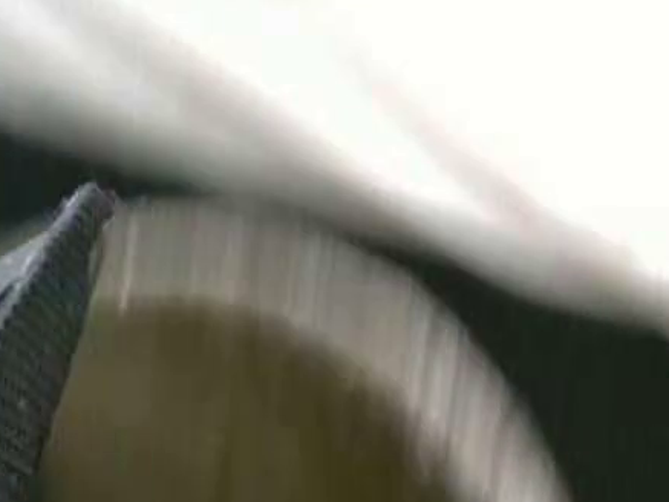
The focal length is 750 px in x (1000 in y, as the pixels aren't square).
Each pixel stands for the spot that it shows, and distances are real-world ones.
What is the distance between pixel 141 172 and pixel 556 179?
0.767 feet

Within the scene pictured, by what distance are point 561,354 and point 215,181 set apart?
0.238m

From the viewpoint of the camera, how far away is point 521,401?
1.600ft

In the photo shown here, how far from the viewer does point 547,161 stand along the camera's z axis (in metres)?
0.419

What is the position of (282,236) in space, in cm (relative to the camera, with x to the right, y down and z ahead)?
(-3.0, -0.6, 44.1)

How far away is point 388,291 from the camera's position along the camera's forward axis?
0.452 metres

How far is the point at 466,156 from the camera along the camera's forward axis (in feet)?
1.366

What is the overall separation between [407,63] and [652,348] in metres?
0.225

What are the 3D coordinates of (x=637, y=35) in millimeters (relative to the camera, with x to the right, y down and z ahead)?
(176, -94, 422)

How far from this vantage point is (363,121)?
409 mm

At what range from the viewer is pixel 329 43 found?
1.316 feet

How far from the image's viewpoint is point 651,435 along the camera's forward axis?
50.7 centimetres

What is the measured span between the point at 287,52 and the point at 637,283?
22.7 cm

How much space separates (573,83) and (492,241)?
82 millimetres

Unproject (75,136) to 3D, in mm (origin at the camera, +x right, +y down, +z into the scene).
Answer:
(-139, -46, 409)

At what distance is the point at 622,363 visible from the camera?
0.489m

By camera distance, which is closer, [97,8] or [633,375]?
[97,8]

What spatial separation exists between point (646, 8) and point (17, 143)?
35.9 cm

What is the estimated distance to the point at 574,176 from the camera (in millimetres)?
421

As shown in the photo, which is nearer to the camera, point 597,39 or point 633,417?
point 597,39

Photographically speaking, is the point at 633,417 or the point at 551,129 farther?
the point at 633,417
